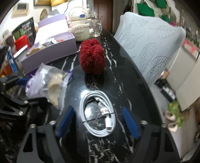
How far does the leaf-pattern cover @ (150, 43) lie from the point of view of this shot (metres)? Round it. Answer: 0.25
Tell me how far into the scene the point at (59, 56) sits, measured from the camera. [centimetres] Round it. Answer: 23
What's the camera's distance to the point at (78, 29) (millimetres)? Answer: 260
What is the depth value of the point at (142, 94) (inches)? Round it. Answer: 6
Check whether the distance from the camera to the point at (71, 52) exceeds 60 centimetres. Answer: no
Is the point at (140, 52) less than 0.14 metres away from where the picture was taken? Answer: no
